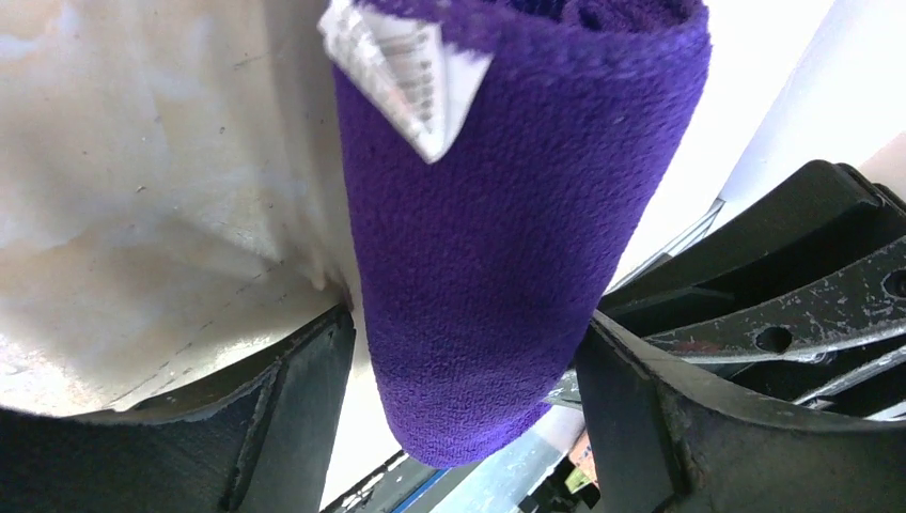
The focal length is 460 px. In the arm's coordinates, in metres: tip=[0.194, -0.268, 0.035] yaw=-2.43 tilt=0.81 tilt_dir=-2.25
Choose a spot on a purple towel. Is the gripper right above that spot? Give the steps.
Purple towel: pixel (491, 230)
Spot straight below the gripper: (460, 316)
Offset right in the image ≈ -0.023 m (as if seen from straight overhead; perspective puts the point's pixel right of the landing spot)
Offset up in the image ≈ 0.066 m
Image right, in the arm's axes = (cos(yaw), sin(yaw)) = (cos(-2.43), sin(-2.43)) = (-0.757, -0.653)
Image up, in the arm's axes = (-sin(yaw), cos(yaw)) = (0.653, -0.757)
Move = offset right × image right + offset up × image up = -0.023 × (-0.757, -0.653) + 0.066 × (0.653, -0.757) = (0.061, -0.035) m
Target = tip + move = (0.194, -0.268) + (0.061, -0.035) = (0.255, -0.303) m
Length of the move = √(0.061² + (-0.035)²) = 0.070 m
Lined up (within 0.02 m)? 0.070 ≥ 0.02, so no
